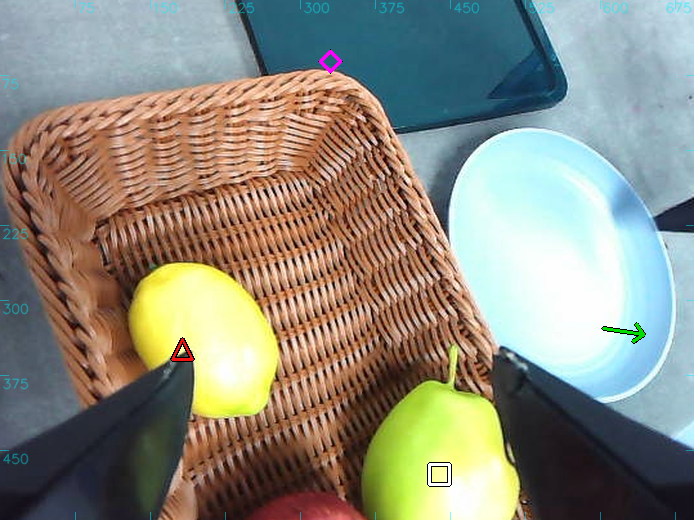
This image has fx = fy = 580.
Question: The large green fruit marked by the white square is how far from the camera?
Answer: about 26.7 cm

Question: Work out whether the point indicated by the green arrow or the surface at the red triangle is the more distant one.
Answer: the point indicated by the green arrow

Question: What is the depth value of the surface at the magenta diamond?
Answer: about 40.7 cm

